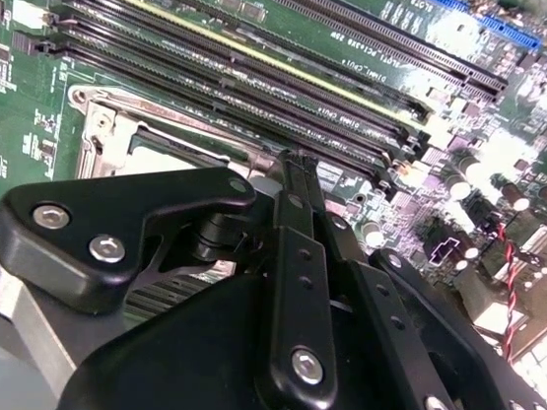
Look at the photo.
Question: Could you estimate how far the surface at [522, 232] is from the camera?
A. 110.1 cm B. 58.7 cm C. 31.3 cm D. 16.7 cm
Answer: D

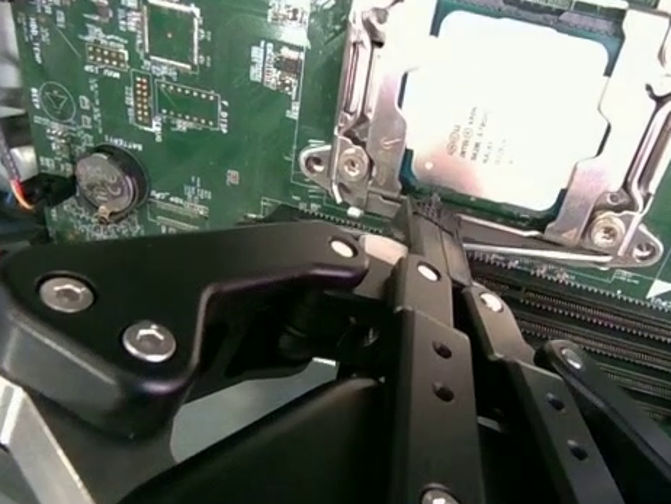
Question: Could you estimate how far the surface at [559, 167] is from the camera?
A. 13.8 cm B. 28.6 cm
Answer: A

